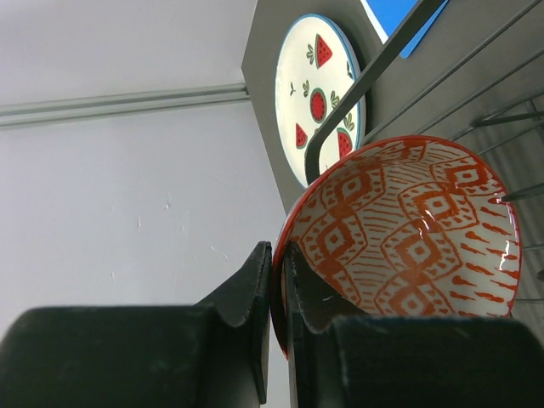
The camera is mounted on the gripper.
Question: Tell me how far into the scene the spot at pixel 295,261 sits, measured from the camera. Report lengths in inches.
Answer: Roughly 4.5 inches.

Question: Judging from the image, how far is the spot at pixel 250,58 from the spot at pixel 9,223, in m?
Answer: Roughly 0.507 metres.

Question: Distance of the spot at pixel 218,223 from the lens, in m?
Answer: Roughly 0.648 metres.

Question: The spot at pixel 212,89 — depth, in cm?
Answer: Roughly 70.1 centimetres.

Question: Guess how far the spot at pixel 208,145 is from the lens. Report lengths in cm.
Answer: Roughly 68.7 centimetres.

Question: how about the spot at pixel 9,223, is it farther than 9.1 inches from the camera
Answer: Yes.

